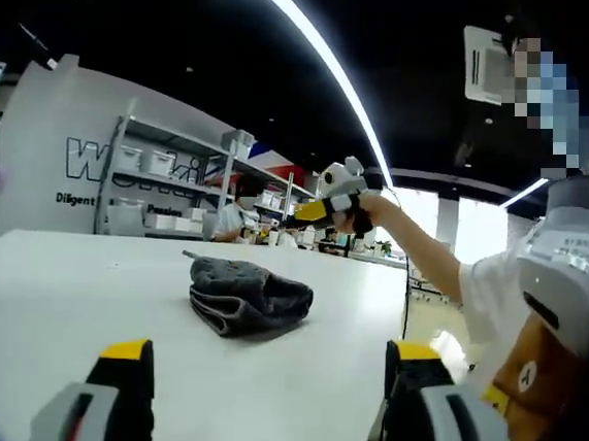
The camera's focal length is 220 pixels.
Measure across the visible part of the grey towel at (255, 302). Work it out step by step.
True size ~ 19.9 cm
Edge pixels: (190, 290), (308, 312)
Apparent size = sqrt((308 - 190)**2 + (312 - 290)**2) = 120 px
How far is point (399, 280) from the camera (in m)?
1.000
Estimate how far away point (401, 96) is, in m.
2.148
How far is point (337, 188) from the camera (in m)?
0.397
